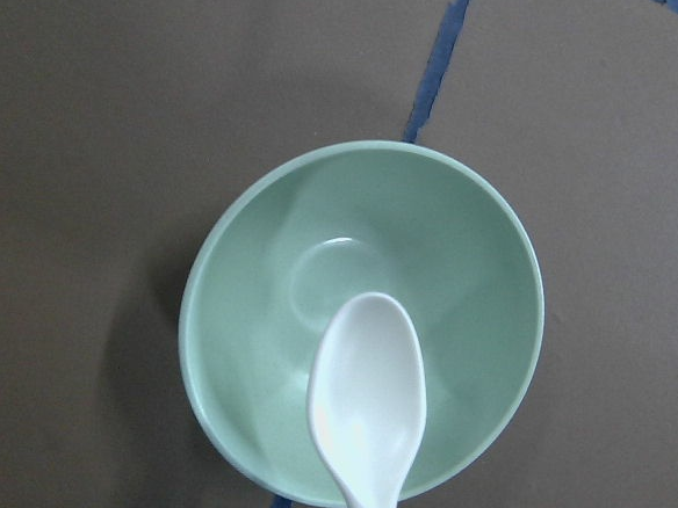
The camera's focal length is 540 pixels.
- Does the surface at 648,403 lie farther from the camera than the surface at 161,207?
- Yes.
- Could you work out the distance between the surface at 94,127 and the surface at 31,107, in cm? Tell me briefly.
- Best guess: 2.4cm.
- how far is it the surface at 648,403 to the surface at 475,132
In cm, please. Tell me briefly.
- ~18.4cm
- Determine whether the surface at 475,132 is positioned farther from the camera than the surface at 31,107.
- Yes.
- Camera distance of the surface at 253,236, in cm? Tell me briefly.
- Its depth is about 21.3cm.
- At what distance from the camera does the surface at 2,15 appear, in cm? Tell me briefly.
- Around 20.2cm.
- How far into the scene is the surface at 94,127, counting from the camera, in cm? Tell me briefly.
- About 21.5cm.
